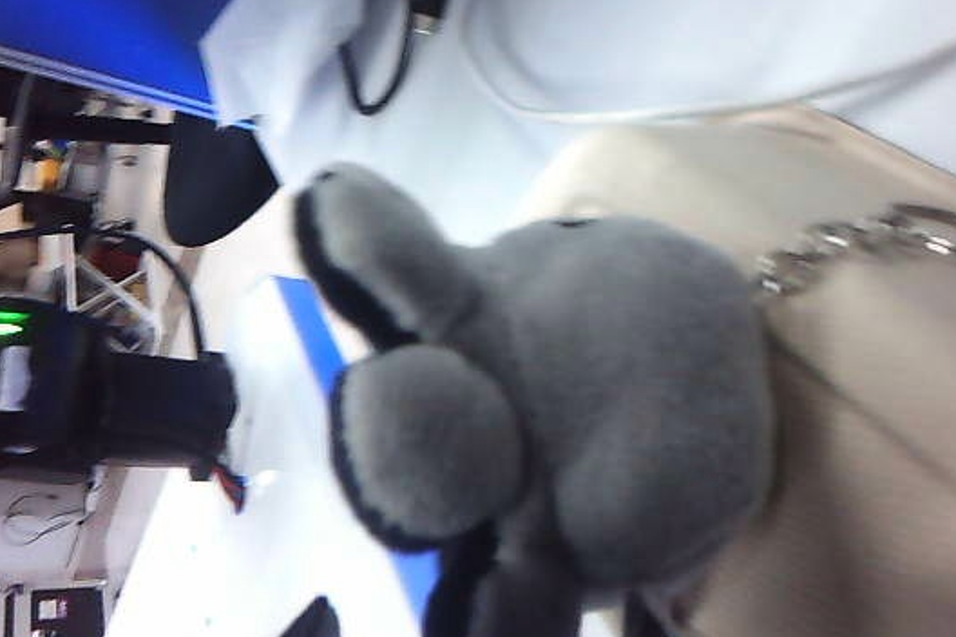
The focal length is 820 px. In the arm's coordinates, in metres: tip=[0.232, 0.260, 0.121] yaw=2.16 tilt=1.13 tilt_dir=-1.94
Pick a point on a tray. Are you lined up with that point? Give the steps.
Tray: pixel (944, 449)
Where the gripper would land, going straight down: (743, 589)
Offset right in the image: about 0.033 m
Offset up in the image: about 0.019 m
Image right, in the arm's axes = (cos(yaw), sin(yaw)) = (cos(2.16), sin(2.16)) = (-0.556, 0.831)
Image up, in the arm's axes = (-sin(yaw), cos(yaw)) = (-0.831, -0.556)
Move = offset right * image right + offset up * image up = 0.033 * (-0.556, 0.831) + 0.019 * (-0.831, -0.556) = (-0.034, 0.017) m
New position = tip + move = (0.232, 0.260) + (-0.034, 0.017) = (0.198, 0.277) m
Distance to move = sqrt((-0.034)^2 + 0.017^2) = 0.038 m
Lined up (within 0.02 m)? 0.038 >= 0.02, so no
